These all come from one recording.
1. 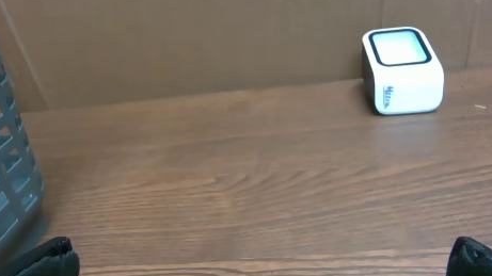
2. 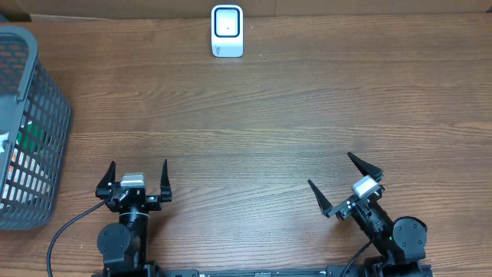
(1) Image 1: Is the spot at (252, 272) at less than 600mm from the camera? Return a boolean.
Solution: True
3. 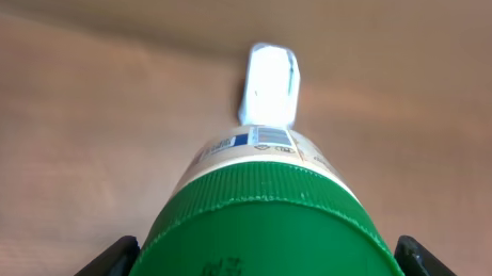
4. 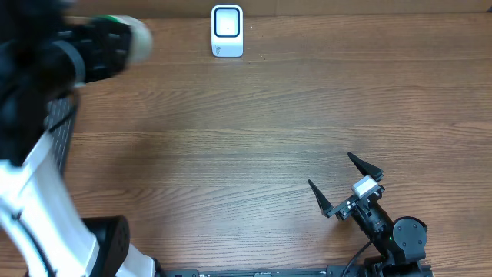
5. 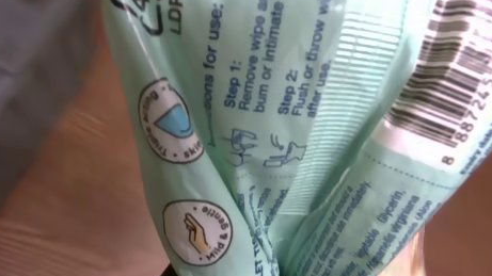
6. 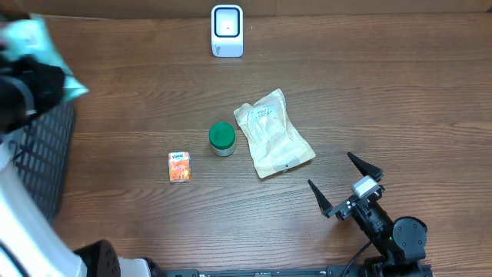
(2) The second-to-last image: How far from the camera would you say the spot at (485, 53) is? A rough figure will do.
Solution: 62mm.
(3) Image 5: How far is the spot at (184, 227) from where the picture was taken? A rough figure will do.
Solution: 70mm.
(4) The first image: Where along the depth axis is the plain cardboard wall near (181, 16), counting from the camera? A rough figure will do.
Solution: 589mm.
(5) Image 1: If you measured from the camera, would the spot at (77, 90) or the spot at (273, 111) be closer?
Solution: The spot at (273, 111).
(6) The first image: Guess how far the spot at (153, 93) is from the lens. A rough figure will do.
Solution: 668mm.
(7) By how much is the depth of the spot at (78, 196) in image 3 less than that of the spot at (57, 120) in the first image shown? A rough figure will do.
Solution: 95mm.
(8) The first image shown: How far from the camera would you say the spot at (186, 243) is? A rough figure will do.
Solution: 329mm.
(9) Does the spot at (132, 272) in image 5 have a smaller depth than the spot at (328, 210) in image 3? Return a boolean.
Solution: False
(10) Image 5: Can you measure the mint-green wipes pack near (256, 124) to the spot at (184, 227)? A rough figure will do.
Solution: 25mm.
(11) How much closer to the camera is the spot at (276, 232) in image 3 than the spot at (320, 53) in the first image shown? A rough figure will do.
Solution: 526mm.
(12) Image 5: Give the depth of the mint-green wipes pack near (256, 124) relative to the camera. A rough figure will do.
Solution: 69mm.
